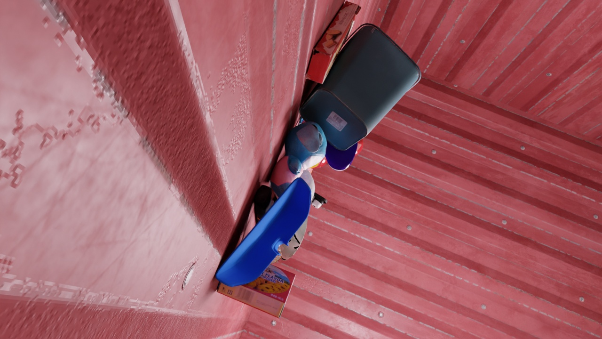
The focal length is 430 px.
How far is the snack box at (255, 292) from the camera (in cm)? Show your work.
Edge pixels: (219, 283), (283, 308)
True span ≈ 15.2 cm
Span in pixels = √((283 − 219)² + (308 − 283)²) = 69 px
Depth = focal length × true span ÷ span in pixels = 430 × 15.2 ÷ 69 = 94.7 cm
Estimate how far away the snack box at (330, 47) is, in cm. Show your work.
Edge pixels: (352, 2), (310, 80)
True span ≈ 19.7 cm
Span in pixels = √((352 − 310)² + (80 − 2)²) = 89 px
Depth = focal length × true span ÷ span in pixels = 430 × 19.7 ÷ 89 = 95.2 cm
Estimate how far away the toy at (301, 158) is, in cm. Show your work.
Edge pixels: (269, 180), (324, 132)
True span ≈ 16.8 cm
Span in pixels = √((324 − 269)² + (180 − 132)²) = 73 px
Depth = focal length × true span ÷ span in pixels = 430 × 16.8 ÷ 73 = 99.0 cm
